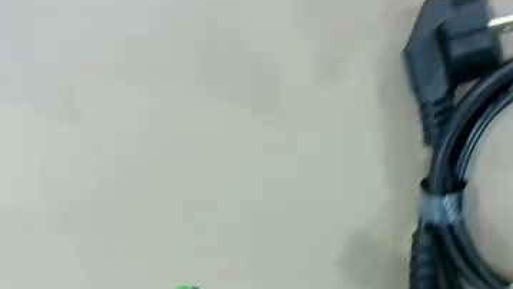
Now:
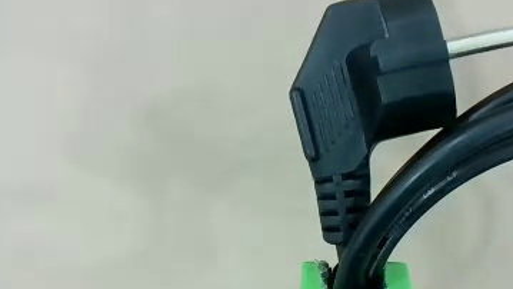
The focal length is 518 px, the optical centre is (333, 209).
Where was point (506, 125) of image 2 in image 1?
moved
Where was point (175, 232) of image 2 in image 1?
out of view
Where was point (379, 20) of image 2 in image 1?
moved
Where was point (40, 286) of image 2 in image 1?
out of view
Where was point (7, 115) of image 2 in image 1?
out of view
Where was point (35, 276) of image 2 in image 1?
out of view
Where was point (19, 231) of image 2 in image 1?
out of view
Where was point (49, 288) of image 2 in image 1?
out of view
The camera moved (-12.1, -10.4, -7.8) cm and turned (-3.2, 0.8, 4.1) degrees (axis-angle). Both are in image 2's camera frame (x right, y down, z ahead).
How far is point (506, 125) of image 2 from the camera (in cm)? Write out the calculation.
Same point in image 1: it moved, so can't triangulate
Depth by eye ≈ 11.8 cm
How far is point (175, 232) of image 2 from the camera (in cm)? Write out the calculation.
Same point in image 1: out of view, so can't triangulate
Depth by eye ≈ 27.3 cm
